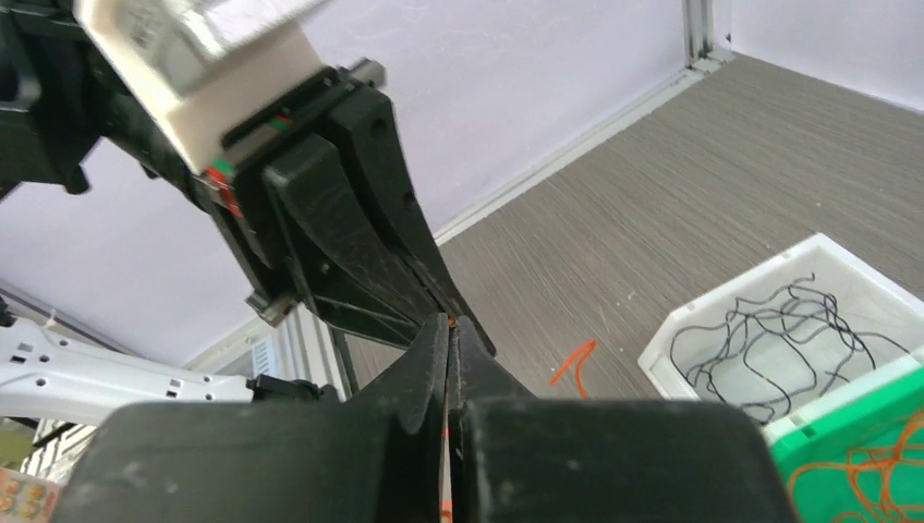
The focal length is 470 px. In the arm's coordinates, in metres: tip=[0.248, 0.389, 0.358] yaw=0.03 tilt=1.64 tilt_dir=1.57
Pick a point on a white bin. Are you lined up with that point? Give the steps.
White bin: pixel (854, 360)
Going straight down, the gripper lands: below the picture
Error right in the picture ≈ 0.226 m
Error up in the picture ≈ 0.116 m
Picture right, in the arm's axes = (cos(yaw), sin(yaw)) = (cos(0.03), sin(0.03)) = (1.000, 0.030)
Picture up, in the arm's axes = (-sin(yaw), cos(yaw)) = (-0.030, 1.000)
Move = error right × picture right + error up × picture up = 0.226 × (1.000, 0.030) + 0.116 × (-0.030, 1.000) = (0.223, 0.123) m
Goal = tip + move = (0.248, 0.389) + (0.223, 0.123) = (0.471, 0.512) m
Length of the move = √(0.223² + 0.123²) = 0.255 m
Lined up (within 0.02 m)? 0.255 ≥ 0.02, so no
